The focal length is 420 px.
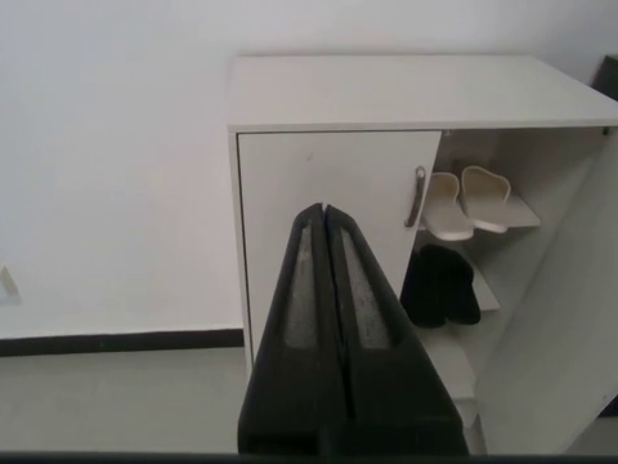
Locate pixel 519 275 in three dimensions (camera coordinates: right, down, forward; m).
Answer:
(0.368, 0.076, 0.753)

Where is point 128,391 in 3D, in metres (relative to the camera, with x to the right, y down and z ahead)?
(-0.433, 0.380, 0.977)

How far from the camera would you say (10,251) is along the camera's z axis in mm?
829

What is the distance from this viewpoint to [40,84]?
0.648m

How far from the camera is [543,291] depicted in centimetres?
70.5

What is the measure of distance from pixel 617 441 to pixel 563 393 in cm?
47.3

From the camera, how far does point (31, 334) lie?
0.981 m

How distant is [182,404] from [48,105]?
2.277ft

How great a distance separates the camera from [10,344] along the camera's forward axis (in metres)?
0.981

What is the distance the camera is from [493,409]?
87.1 cm

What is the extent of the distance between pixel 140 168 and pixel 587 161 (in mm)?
706

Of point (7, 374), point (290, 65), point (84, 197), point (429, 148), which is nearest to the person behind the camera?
point (429, 148)

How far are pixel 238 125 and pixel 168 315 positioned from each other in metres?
0.692

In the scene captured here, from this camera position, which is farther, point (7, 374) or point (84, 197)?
point (7, 374)

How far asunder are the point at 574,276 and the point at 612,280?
69 mm

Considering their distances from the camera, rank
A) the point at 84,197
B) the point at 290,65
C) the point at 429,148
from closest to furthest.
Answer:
1. the point at 429,148
2. the point at 290,65
3. the point at 84,197

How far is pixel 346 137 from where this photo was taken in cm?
47.1

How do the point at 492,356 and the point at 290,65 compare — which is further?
the point at 492,356

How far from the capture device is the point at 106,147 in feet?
2.373

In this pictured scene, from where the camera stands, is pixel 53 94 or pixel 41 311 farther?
pixel 41 311

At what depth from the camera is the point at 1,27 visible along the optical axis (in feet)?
1.954

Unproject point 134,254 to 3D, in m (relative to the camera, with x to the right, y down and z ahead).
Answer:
(-0.371, 0.048, 0.873)

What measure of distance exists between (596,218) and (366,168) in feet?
1.118
